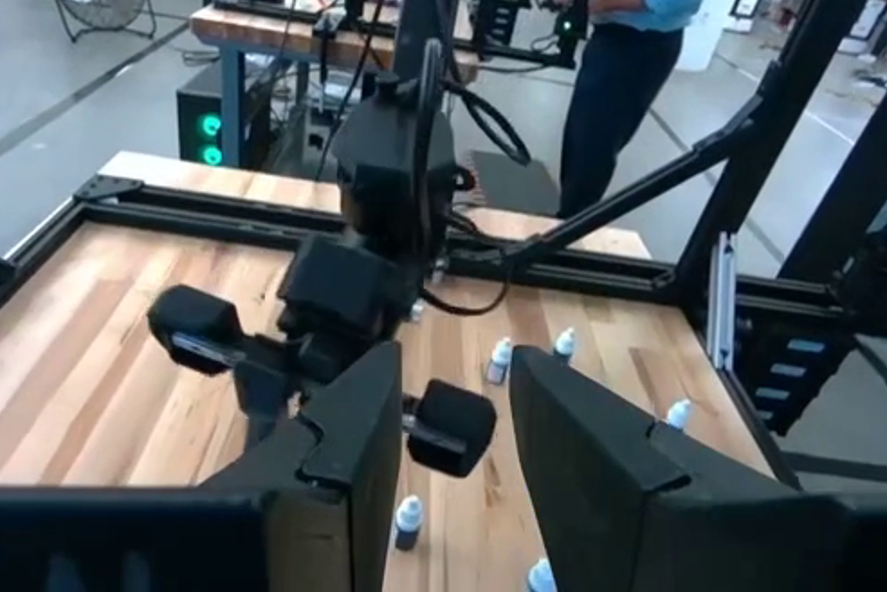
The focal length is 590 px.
(1) How far do you have to raise or lower the gripper, in its own frame, to point straight at the bottle seen at (411,513)? Reply in plain English.
Solution: 23.5 cm down relative to the gripper axis.
(2) Along the direction of approach, how far does the bottle seen at (411,513) lie ahead of the tips? Reply in plain English.
Solution: 22.2 cm ahead.
(3) Does the bottle seen at (411,513) appear on the left or right relative to the tool tip? Reply in plain English.
Solution: It's left for the bottle seen at (411,513).
